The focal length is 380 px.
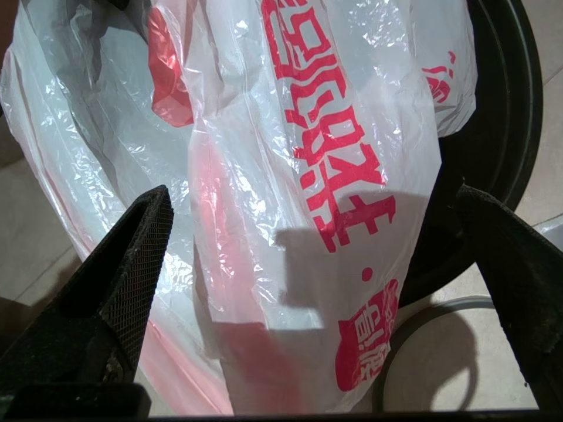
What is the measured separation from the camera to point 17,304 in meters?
0.604

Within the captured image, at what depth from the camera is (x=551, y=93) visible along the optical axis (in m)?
0.465

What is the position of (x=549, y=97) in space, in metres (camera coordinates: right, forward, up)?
(0.334, 0.465, 0.142)

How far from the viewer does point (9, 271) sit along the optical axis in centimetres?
62.1

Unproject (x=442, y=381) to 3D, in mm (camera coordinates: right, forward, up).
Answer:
(187, 435, -198)

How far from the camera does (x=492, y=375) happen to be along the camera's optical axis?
16.66 inches

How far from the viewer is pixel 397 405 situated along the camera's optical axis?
449mm

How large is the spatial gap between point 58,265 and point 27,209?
0.120m

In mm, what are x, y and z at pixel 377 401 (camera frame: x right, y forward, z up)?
(115, 449, -228)

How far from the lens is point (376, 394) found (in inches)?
17.88

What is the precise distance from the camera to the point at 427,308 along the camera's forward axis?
1.497ft

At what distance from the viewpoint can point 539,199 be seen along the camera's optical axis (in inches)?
17.61

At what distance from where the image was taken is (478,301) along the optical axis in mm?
442
